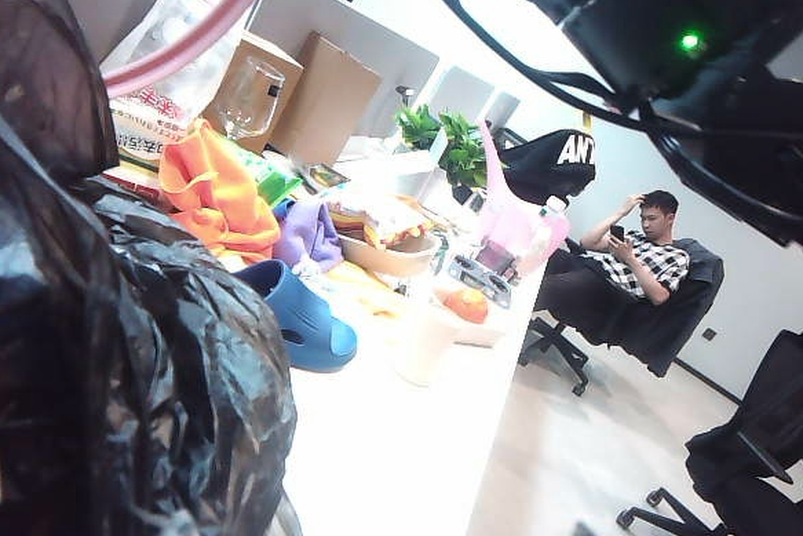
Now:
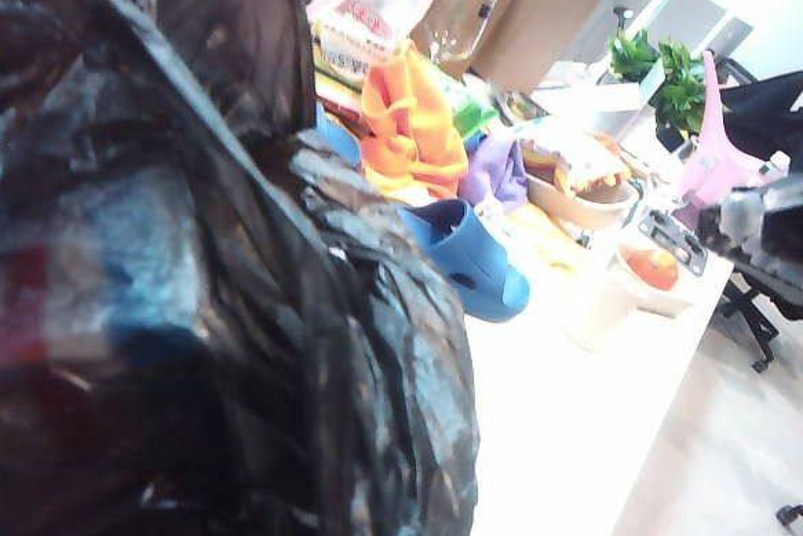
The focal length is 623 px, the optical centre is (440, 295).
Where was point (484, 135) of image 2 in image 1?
[290, 202]
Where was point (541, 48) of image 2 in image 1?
[335, 123]
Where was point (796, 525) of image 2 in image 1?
[634, 527]
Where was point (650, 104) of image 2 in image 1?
[441, 166]
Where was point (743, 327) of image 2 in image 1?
[558, 358]
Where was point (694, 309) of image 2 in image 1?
[508, 337]
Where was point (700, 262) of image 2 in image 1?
[506, 297]
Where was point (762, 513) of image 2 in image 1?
[604, 522]
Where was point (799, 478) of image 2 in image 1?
[629, 484]
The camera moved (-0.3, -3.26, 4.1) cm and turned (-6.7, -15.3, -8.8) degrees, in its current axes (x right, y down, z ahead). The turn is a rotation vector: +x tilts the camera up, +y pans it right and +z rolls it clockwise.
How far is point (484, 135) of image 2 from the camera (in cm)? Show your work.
Match in image 1: (290, 202)
Lens distortion: small
Without the rotation = (290, 202) rotated by (6.7, 15.3, 8.8) degrees = (479, 120)
Parallax in y = 120 - 135 = -15 px
Pixels from centre = 120 - 295 = -175 px
Depth = (focal length * move down - pixels from centre * move ahead) / parallax = (623 * (-3.26) - (-175) * 4.1) / (-15) = (-2030.98 - (-717.5)) / (-15) = -1313.48 / (-15) = 87.6 cm
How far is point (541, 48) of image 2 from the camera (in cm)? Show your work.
Match in image 1: (335, 123)
Lens distortion: small
Without the rotation = (335, 123) rotated by (6.7, 15.3, 8.8) degrees = (536, 40)
Parallax in y = 40 - 48 = -8 px, too small to triangulate
Depth by eye: about 123.1 cm
